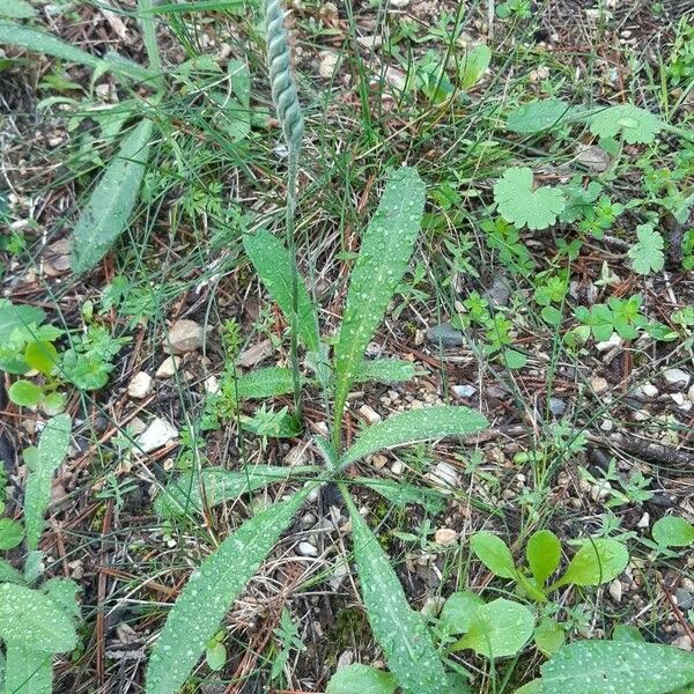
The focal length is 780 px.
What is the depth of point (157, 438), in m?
0.390
